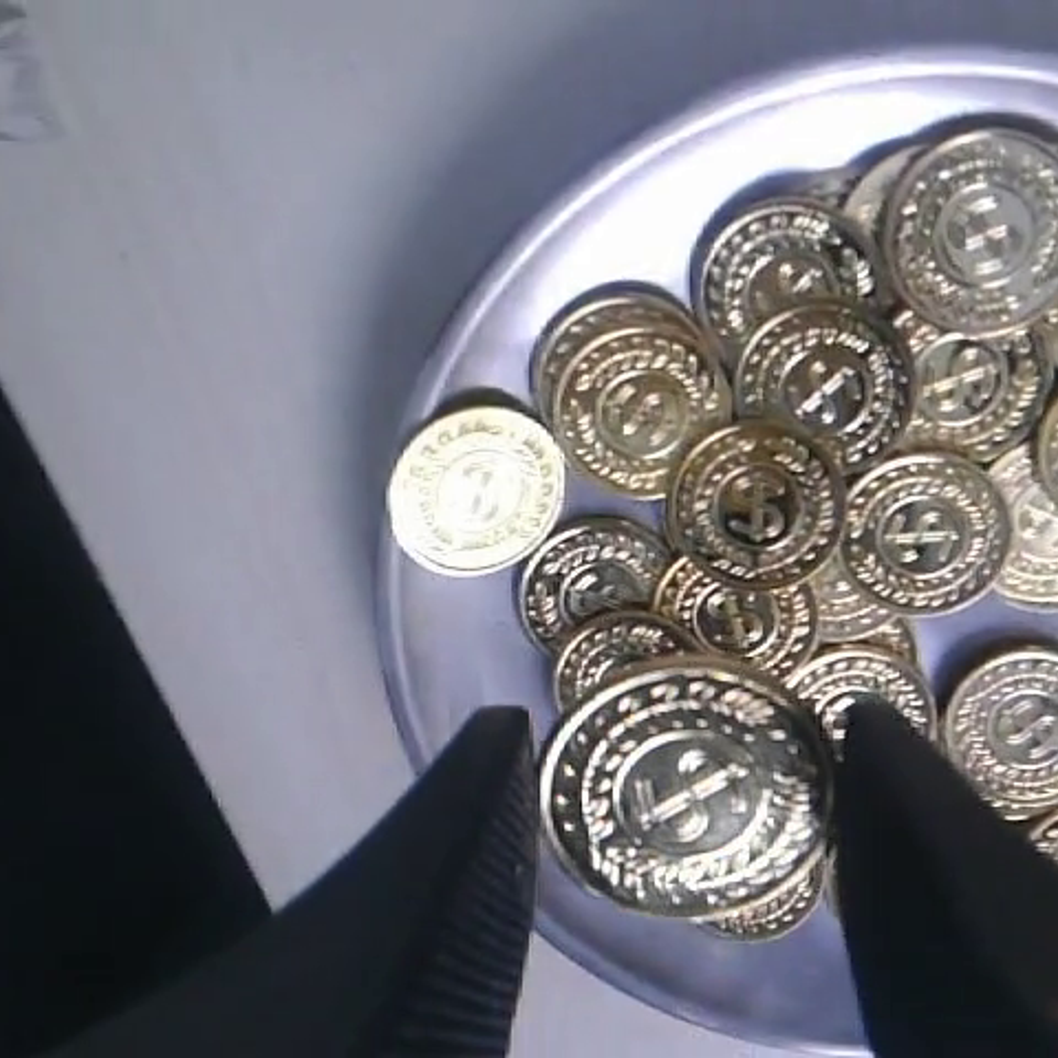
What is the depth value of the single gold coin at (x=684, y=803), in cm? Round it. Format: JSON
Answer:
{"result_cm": 11}
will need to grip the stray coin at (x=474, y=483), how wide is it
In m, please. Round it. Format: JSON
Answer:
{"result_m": 0.03}
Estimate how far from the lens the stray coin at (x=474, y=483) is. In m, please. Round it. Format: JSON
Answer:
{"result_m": 0.20}
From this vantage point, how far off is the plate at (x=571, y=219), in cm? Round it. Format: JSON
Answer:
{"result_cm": 19}
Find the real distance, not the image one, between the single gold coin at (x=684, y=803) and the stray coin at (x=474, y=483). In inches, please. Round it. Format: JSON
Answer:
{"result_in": 4}
